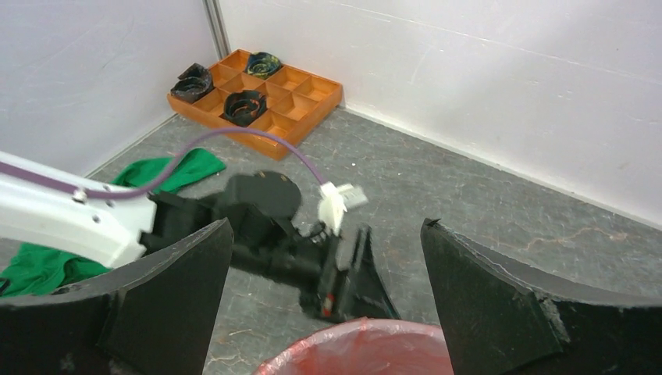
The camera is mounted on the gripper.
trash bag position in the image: (360, 344)
